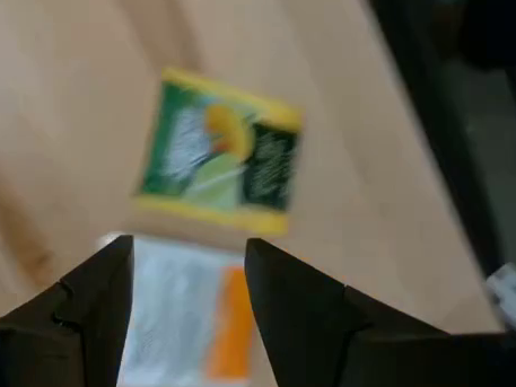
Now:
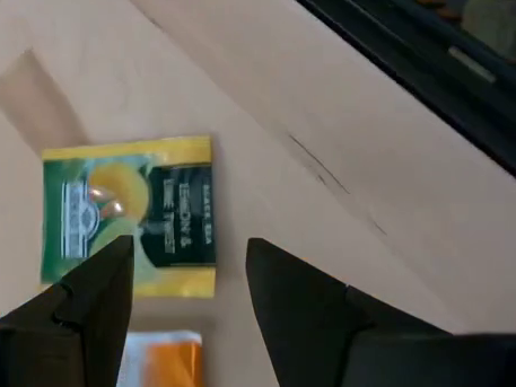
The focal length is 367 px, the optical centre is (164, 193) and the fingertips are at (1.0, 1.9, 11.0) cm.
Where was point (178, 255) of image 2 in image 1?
[260, 198]
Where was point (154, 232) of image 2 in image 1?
[247, 175]
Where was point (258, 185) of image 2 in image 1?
[322, 163]
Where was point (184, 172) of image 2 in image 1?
[277, 134]
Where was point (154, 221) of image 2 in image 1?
[249, 166]
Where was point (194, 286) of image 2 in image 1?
[267, 224]
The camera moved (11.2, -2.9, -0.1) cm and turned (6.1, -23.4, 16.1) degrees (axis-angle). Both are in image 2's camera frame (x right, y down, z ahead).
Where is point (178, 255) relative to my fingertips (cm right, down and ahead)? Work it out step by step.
Same point in image 1: (260, 198)
Lens distortion: small
Without the rotation = (260, 198) rotated by (-6.1, 23.4, -16.1) degrees = (453, 185)
Shift in x = 453 − 178 = 275 px
Pixels from centre = 453 − 164 = 289 px
Depth = (focal length × move right − pixels from centre × move ahead) ÷ shift = (367 × 11.2 − 289 × (-0.1)) ÷ 275 = (4110.4 − (-28.9)) ÷ 275 = 4139.3 ÷ 275 = 15.1 cm
Right of the camera = (x − centre x) × depth ÷ focal length = (178 − 164) × 15.1 ÷ 367 = 0.6 cm
Down from the camera = (y − centre y) × depth ÷ focal length = (255 − 193) × 15.1 ÷ 367 = 2.6 cm
Offset = (right, down, depth) − fingertips = (0.6, 2.6, 15.1) − (1.0, 1.9, 11.0) = (-0.4, 0.7, 4.1) cm
Is that point where the fingertips would close? no
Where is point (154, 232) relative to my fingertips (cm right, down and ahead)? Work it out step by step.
Same point in image 1: (247, 175)
Lens distortion: small
Without the rotation = (247, 175) rotated by (-6.1, 23.4, -16.1) degrees = (424, 164)
Shift in x = 424 − 154 = 270 px
Pixels from centre = 424 − 164 = 260 px
Depth = (focal length × move right − pixels from centre × move ahead) ÷ shift = (367 × 11.2 − 260 × (-0.1)) ÷ 270 = (4110.4 − (-26)) ÷ 270 = 4136.4 ÷ 270 = 15.3 cm
Right of the camera = (x − centre x) × depth ÷ focal length = (154 − 164) × 15.3 ÷ 367 = -0.4 cm
Down from the camera = (y − centre y) × depth ÷ focal length = (232 − 193) × 15.3 ÷ 367 = 1.6 cm
Offset = (right, down, depth) − fingertips = (-0.4, 1.6, 15.3) − (1.0, 1.9, 11.0) = (-1.4, -0.3, 4.3) cm
Is that point where the fingertips would close? no
